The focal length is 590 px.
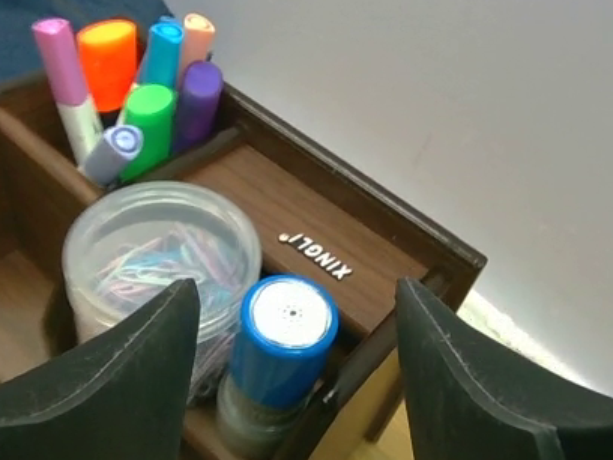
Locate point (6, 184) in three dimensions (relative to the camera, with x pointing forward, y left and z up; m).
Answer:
(0.252, 0.128, 0.020)

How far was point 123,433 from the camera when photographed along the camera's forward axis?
0.314 ft

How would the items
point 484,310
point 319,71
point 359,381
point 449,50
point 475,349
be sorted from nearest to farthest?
point 475,349
point 359,381
point 449,50
point 484,310
point 319,71

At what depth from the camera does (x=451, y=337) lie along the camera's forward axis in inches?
3.99

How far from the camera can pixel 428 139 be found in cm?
39.0

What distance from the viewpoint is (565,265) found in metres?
0.356

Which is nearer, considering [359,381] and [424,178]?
[359,381]

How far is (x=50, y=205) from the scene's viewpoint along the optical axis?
231 mm

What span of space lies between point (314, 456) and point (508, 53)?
10.00 inches

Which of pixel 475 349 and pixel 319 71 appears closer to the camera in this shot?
pixel 475 349

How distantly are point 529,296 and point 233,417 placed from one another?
0.257m

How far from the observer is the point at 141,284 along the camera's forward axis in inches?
7.25

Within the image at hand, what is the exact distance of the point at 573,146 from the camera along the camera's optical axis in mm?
325

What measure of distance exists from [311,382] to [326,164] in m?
0.089

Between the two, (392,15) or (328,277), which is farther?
(392,15)

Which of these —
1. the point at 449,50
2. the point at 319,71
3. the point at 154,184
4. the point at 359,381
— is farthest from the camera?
the point at 319,71

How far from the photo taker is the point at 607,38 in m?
0.292

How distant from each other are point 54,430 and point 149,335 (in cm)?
3.8

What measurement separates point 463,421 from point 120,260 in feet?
0.446

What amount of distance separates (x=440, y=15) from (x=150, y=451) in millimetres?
314

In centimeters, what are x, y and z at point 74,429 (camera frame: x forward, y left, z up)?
(7.7, 3.0, -2.6)

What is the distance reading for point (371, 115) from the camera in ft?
1.364

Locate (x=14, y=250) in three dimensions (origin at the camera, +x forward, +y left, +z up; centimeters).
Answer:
(28.2, 13.9, -1.0)
